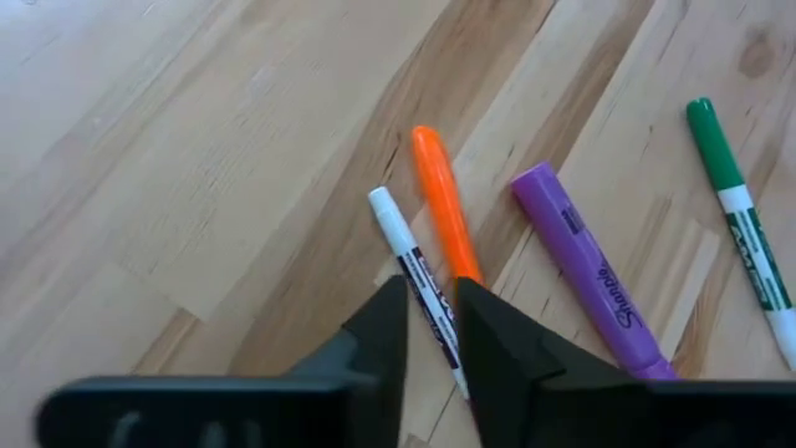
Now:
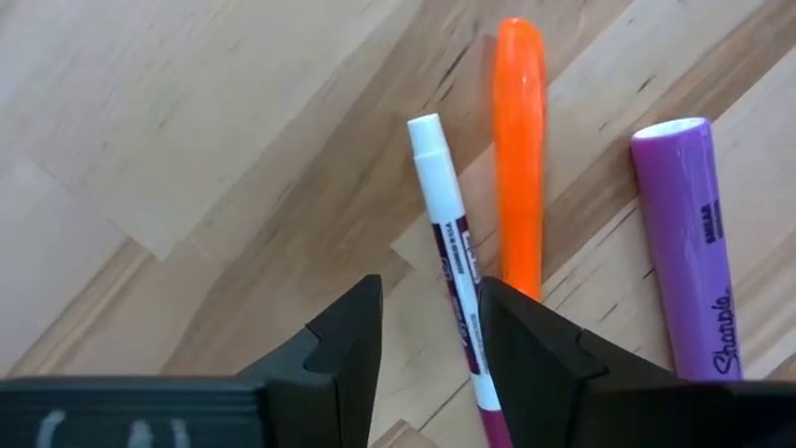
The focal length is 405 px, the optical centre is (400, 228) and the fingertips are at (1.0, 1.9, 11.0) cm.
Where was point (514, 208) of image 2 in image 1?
[449, 234]
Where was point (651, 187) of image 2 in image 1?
[532, 208]
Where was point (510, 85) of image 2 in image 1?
[428, 164]
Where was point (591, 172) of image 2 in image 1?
[495, 209]
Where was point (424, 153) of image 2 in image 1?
[382, 210]
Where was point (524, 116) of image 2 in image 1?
[441, 180]
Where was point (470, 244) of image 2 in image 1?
[427, 267]
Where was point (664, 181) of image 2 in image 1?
[537, 201]
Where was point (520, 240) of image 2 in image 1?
[458, 254]
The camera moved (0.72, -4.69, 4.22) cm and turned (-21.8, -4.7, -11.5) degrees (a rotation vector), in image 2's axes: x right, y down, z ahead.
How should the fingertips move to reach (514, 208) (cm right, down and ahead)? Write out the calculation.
Match in image 1: (449, 234)
Lens distortion: small
With the camera's turn undone = (449, 234) rotated by (21.8, 4.7, 11.5) degrees = (502, 87)
Parallax in y = 87 − 208 = -121 px
Pixels from centre = 87 − 228 = -141 px
Depth = (focal length × move down − pixels from centre × move ahead) / parallax = (405 × (-4.69) − (-141) × 4.22) / (-121) = (-1899.45 − (-595.02)) / (-121) = -1304.43 / (-121) = 10.8 cm
Right of the camera = (x − centre x) × depth / focal length = (514 − 400) × 10.8 / 405 = 3.0 cm
Down from the camera = (y − centre y) × depth / focal length = (208 − 228) × 10.8 / 405 = -0.5 cm
Offset = (right, down, depth) − fingertips = (3.0, -0.5, 10.8) − (1.0, 1.9, 11.0) = (2.0, -2.4, -0.2) cm
Is that point where the fingertips would close? no
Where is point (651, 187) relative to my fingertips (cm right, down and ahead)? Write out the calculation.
Match in image 1: (532, 208)
Lens distortion: small
With the camera's turn undone = (532, 208) rotated by (21.8, 4.7, 11.5) degrees = (601, 75)
Parallax in y = 75 − 187 = -112 px
Pixels from centre = 75 − 228 = -153 px
Depth = (focal length × move down − pixels from centre × move ahead) / parallax = (405 × (-4.69) − (-153) × 4.22) / (-112) = (-1899.45 − (-645.66)) / (-112) = -1253.79 / (-112) = 11.2 cm
Right of the camera = (x − centre x) × depth / focal length = (651 − 400) × 11.2 / 405 = 6.9 cm
Down from the camera = (y − centre y) × depth / focal length = (187 − 228) × 11.2 / 405 = -1.1 cm
Offset = (right, down, depth) − fingertips = (6.9, -1.1, 11.2) − (1.0, 1.9, 11.0) = (5.9, -3.0, 0.2) cm
Is that point where the fingertips would close? no
